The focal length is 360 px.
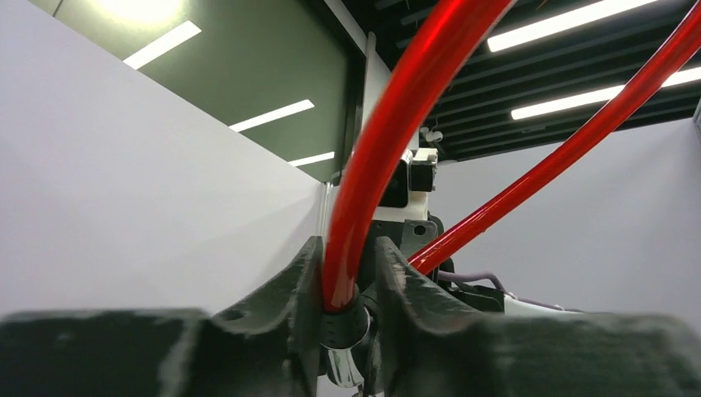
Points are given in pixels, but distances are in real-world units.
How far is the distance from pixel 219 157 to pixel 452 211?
0.659 metres

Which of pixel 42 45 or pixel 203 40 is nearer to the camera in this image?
pixel 42 45

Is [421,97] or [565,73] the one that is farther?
[565,73]

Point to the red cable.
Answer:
(395, 124)

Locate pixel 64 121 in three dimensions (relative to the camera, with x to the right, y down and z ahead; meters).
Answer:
(-0.542, -0.144, 0.656)

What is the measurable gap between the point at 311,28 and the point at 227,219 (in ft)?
3.709

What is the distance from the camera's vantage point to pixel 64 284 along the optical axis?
0.621m

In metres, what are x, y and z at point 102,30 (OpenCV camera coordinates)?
(-0.672, -0.448, 0.936)

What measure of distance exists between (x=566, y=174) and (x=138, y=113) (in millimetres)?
1015

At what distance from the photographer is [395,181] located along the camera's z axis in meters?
0.268

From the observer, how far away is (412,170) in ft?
0.868

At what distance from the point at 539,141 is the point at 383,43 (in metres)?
1.595

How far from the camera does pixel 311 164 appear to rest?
5.167ft

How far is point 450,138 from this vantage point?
9.662ft

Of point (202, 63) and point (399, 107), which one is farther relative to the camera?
point (202, 63)

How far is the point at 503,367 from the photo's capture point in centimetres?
3.3

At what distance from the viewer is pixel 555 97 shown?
2428 mm

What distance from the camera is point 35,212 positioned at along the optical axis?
0.603 meters
